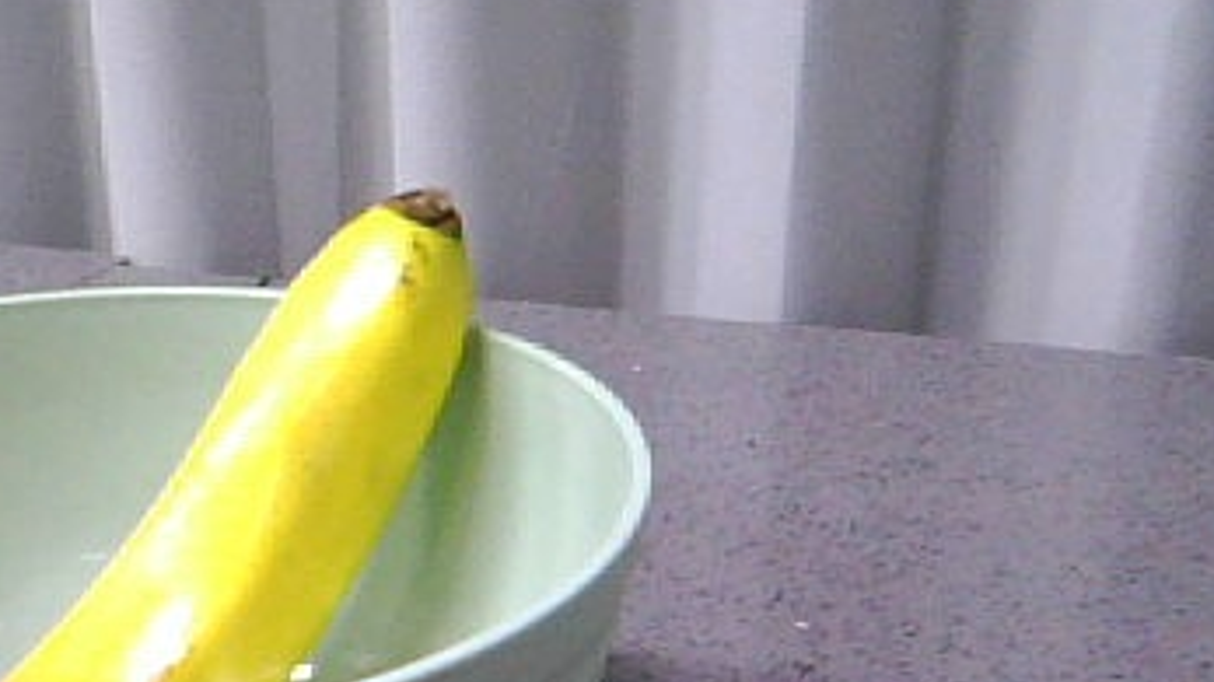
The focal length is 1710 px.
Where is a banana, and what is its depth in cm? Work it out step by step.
Pixel: (229, 585)
Edges: (180, 463), (345, 597)
Size in pixels = √((345 - 180)² + (597 - 463)²) = 213 px
Physical size ≈ 4.3 cm
Depth = focal length × physical size / size in pixels = 1710 × 4.3 / 213 = 34.5 cm
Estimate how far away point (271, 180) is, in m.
0.76
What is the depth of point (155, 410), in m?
0.39
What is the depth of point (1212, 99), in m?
0.60
